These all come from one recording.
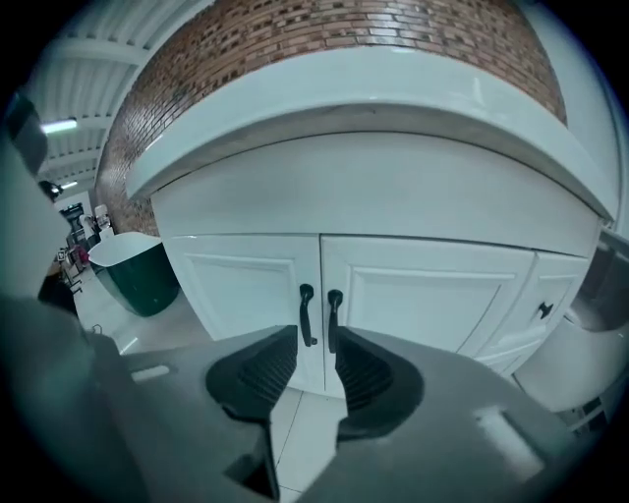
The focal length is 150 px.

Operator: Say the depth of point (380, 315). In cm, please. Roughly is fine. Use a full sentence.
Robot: The distance between the lens and point (380, 315) is 17 cm.
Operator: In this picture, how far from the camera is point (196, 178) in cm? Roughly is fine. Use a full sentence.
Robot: The scene depth at point (196, 178) is 15 cm.
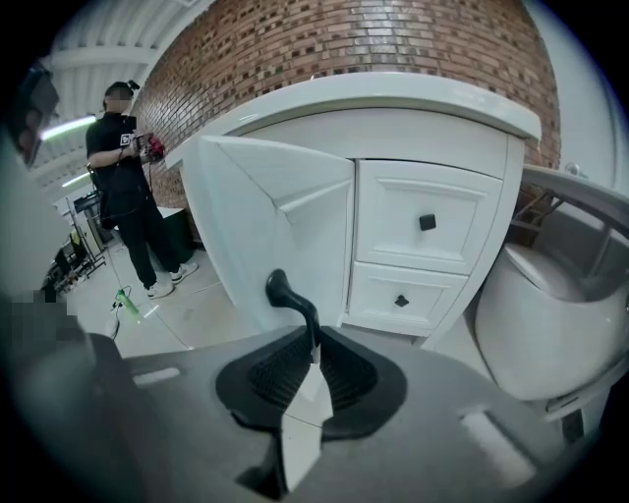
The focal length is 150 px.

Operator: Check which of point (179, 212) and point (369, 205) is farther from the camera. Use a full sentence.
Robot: Of point (179, 212) and point (369, 205), the more distant from the viewpoint is point (179, 212).
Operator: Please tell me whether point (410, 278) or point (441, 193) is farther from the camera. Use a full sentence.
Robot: Between point (410, 278) and point (441, 193), the greater distance from the camera belongs to point (410, 278).
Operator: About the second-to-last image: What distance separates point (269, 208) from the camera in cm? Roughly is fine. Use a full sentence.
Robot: The range from the camera to point (269, 208) is 15 cm.
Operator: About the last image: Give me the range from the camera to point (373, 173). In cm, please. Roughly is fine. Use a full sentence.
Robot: Point (373, 173) sits 24 cm from the camera.
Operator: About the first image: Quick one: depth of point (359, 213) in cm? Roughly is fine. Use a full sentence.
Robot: The depth of point (359, 213) is 13 cm.
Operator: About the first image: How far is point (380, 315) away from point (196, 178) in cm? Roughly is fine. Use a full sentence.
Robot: The Euclidean distance from point (380, 315) to point (196, 178) measures 30 cm.
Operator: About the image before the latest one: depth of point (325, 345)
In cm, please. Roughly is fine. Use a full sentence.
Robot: Looking through the camera, point (325, 345) is about 22 cm away.
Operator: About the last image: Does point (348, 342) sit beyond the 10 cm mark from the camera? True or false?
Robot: false
